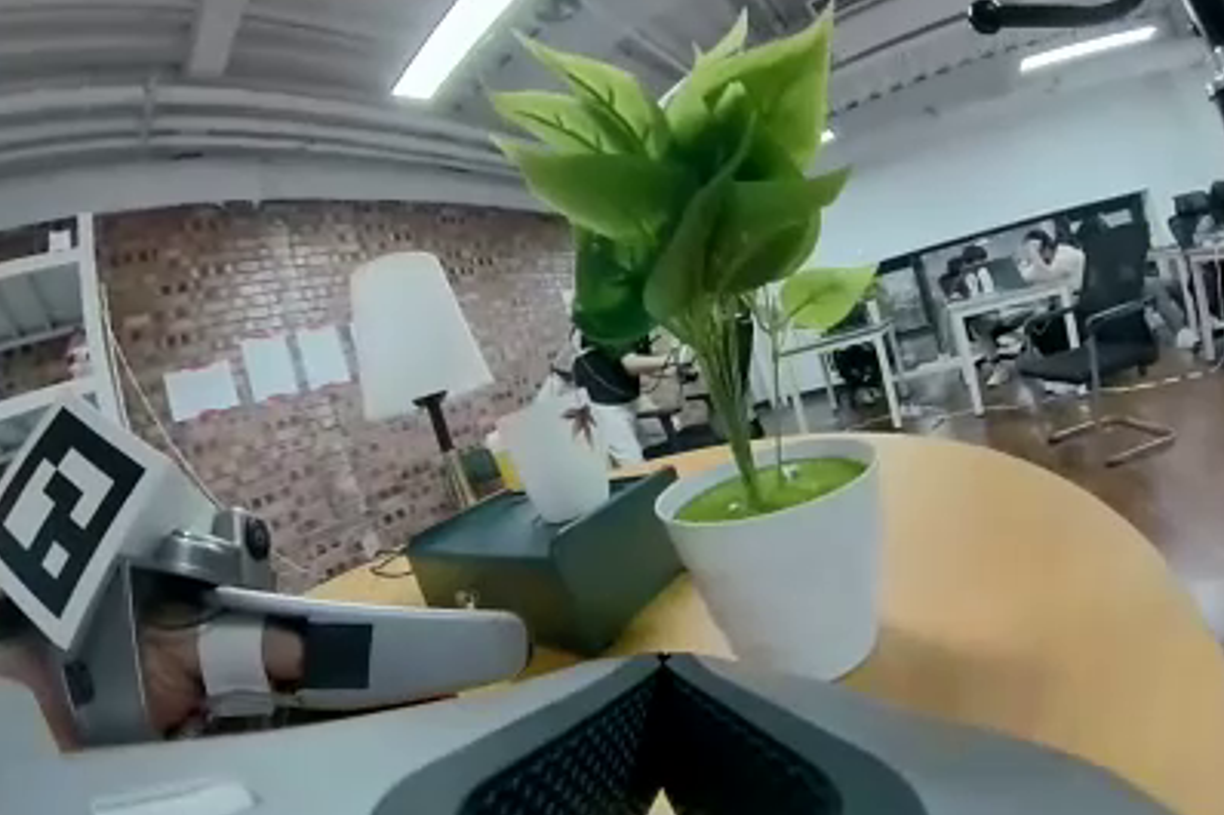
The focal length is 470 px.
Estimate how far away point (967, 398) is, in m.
3.322
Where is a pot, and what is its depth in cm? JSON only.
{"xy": [776, 555], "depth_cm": 18.1}
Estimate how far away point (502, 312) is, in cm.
306.3
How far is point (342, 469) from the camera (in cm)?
207.6
